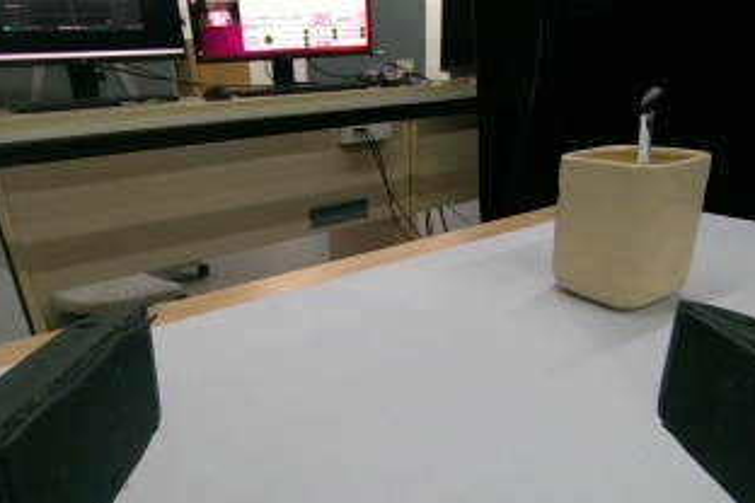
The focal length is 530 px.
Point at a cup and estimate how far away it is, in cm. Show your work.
Location: (627, 223)
Edge pixels: (620, 309), (636, 160)
Apparent span = √((636 - 620)² + (309 - 160)²) = 150 px
Actual span ≈ 10.8 cm
Depth = focal length × actual span / apparent span = 530 × 10.8 / 150 = 38.2 cm
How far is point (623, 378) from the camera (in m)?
0.310
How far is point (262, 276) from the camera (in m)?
2.219
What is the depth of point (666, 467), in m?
0.240
